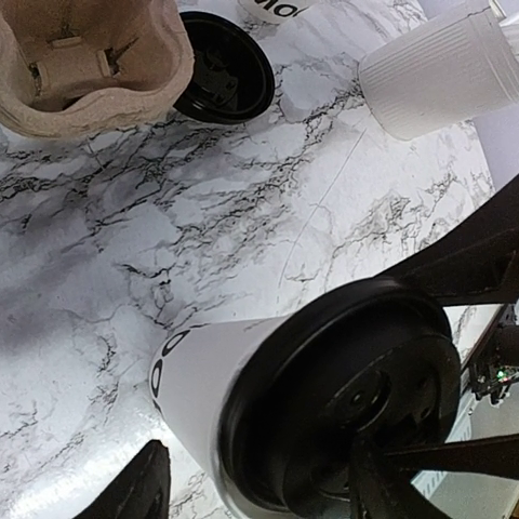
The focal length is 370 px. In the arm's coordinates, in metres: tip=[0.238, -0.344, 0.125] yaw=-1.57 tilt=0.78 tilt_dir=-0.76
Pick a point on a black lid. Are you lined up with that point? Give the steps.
Black lid: pixel (230, 91)
Spot straight below the gripper: (258, 457)
Gap right in the picture ≈ 0.055 m (measured parallel to the ground, though from here the point appears left of the landing spot)
Gap up in the picture ≈ 0.189 m
Picture right, in the arm's axes = (cos(yaw), sin(yaw)) = (cos(-1.57), sin(-1.57)) = (0.001, -1.000)
Picture up, in the arm's axes = (-sin(yaw), cos(yaw)) = (1.000, 0.001)
Move = gap right × picture right + gap up × picture up = 0.055 × (0.001, -1.000) + 0.189 × (1.000, 0.001) = (0.189, -0.055) m
New position = tip + move = (0.238, -0.344) + (0.189, -0.055) = (0.427, -0.399) m
Length of the move = √(0.189² + (-0.055)²) = 0.197 m
Lined up (within 0.02 m)? 0.197 ≥ 0.02, so no
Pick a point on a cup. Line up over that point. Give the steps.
Cup: pixel (274, 15)
Spot straight below the gripper: (258, 457)
Gap right in the picture ≈ 0.090 m
Gap up in the picture ≈ 0.279 m
Picture right, in the arm's axes = (cos(yaw), sin(yaw)) = (cos(-1.57), sin(-1.57)) = (0.001, -1.000)
Picture up, in the arm's axes = (-sin(yaw), cos(yaw)) = (1.000, 0.001)
Move = gap right × picture right + gap up × picture up = 0.090 × (0.001, -1.000) + 0.279 × (1.000, 0.001) = (0.279, -0.090) m
New position = tip + move = (0.238, -0.344) + (0.279, -0.090) = (0.517, -0.434) m
Length of the move = √(0.279² + (-0.090)²) = 0.293 m
Lined up before the move (within 0.02 m)? 0.293 ≥ 0.02, so no
